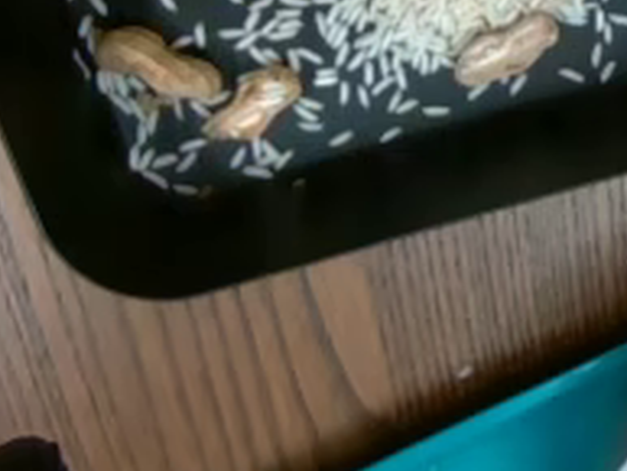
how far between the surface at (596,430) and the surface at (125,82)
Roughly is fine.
About 16 cm
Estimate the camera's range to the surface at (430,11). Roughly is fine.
About 25 cm
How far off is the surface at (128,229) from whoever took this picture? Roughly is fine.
About 26 cm
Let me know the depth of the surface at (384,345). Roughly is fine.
About 29 cm
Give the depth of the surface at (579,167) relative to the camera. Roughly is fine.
About 24 cm
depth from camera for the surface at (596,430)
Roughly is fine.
About 29 cm
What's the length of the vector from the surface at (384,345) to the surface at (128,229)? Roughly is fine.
About 7 cm
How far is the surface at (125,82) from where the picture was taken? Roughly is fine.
About 26 cm
